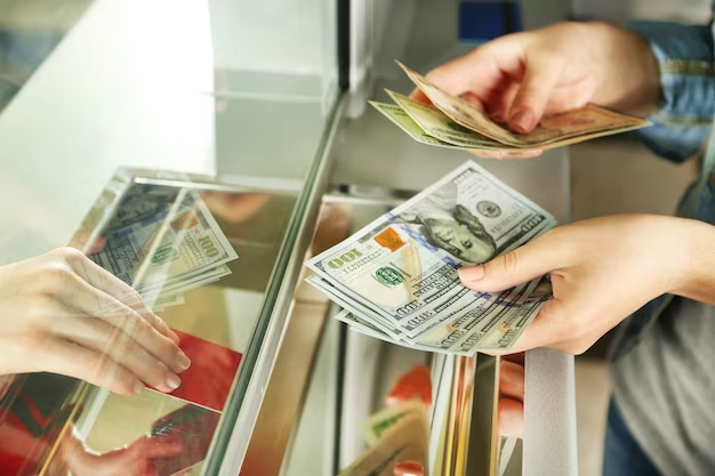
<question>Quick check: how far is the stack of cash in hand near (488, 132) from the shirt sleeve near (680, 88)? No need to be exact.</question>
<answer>Around 145 mm</answer>
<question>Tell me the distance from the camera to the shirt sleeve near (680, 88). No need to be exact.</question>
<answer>Around 673 mm</answer>
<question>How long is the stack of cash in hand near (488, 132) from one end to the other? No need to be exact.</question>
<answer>Around 158 mm</answer>
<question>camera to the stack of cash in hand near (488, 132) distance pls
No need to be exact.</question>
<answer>Around 612 mm</answer>
